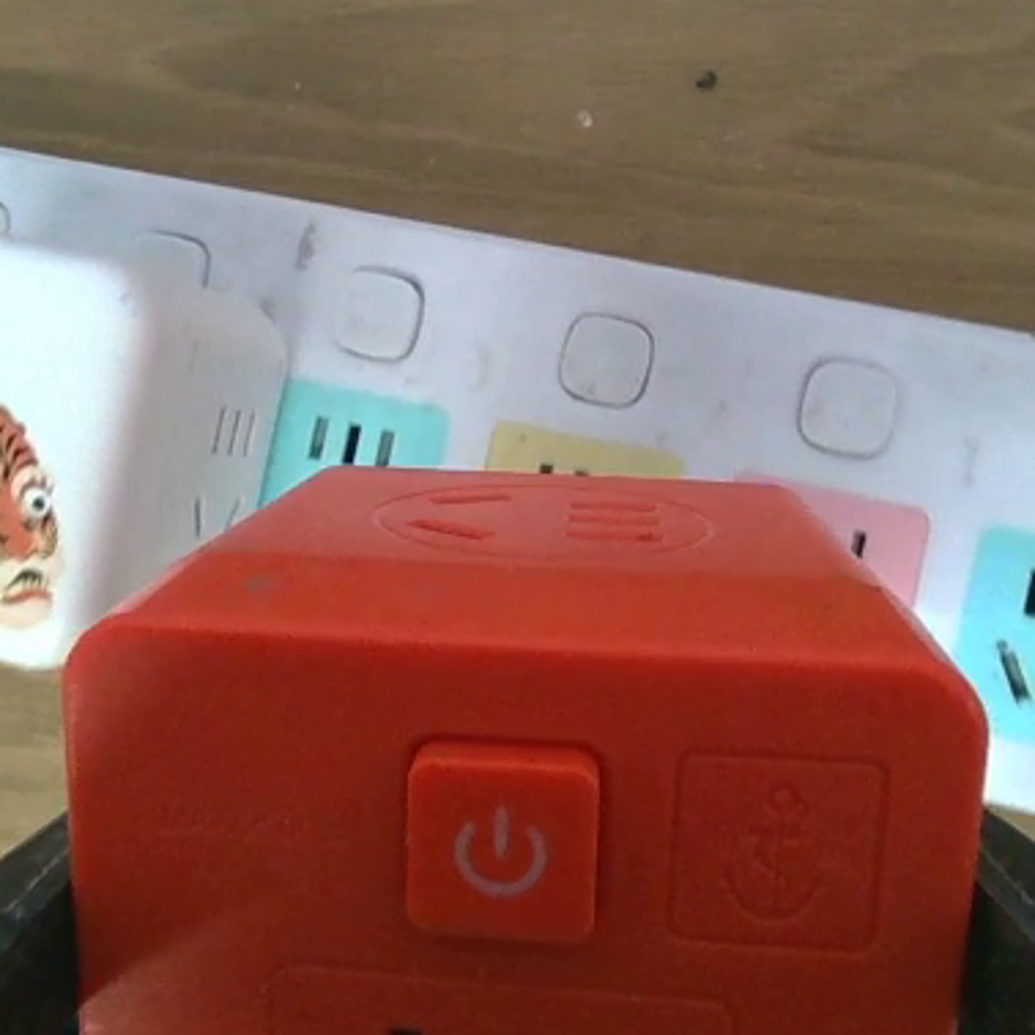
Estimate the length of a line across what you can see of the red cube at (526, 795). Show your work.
Physical size ≈ 5.7 cm
Edge pixels: (72, 795), (981, 795)
Size in the image = 981 - 72 = 909 px
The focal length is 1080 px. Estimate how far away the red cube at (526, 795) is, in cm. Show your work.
Distance = focal length * physical size / size in the image = 1080 * 5.7 / 909 = 6.8 cm
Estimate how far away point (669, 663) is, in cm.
6.4
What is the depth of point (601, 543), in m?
0.087
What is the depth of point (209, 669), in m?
0.066
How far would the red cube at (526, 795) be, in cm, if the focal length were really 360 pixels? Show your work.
Distance = focal length * physical size / size in the image = 360 * 5.7 / 909 = 2.3 cm
